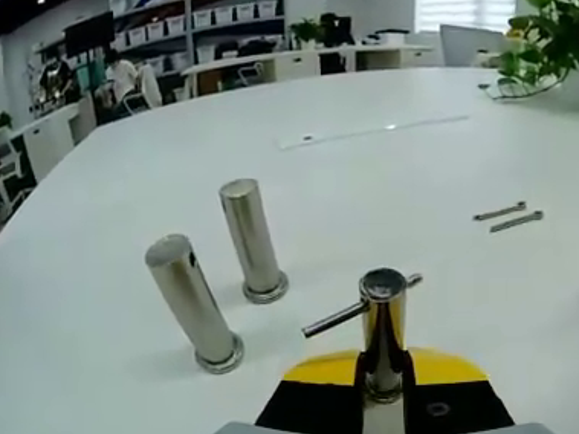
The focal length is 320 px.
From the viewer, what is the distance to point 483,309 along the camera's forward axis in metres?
0.139

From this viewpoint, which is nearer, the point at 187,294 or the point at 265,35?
the point at 187,294

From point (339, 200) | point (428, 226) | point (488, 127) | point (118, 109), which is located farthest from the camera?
point (118, 109)

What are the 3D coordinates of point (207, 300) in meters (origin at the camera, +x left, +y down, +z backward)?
(0.035, 0.033, -0.127)

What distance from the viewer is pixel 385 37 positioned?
10.733ft

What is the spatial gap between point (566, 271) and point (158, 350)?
0.243 metres

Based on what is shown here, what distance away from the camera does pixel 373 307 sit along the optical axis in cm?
9.0

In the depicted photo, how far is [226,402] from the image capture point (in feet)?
0.413

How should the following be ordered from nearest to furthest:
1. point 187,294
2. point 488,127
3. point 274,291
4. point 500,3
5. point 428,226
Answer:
point 187,294 < point 274,291 < point 428,226 < point 488,127 < point 500,3

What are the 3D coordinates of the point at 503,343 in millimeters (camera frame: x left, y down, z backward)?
(-97, 62, -120)

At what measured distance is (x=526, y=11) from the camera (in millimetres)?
1849

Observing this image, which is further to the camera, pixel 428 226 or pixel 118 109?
pixel 118 109

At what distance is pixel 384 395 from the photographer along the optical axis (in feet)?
0.366

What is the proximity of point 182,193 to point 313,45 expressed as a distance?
3298 millimetres

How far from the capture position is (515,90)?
0.575 metres

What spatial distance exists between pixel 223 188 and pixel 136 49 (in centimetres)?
550.7

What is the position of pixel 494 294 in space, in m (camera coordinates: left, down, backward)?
(-0.108, 0.044, -0.146)

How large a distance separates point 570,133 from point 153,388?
0.576 m

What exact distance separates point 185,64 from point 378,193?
5264mm

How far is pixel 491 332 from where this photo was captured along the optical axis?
0.127m

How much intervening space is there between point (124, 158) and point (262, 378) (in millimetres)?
453

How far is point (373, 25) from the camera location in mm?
4738
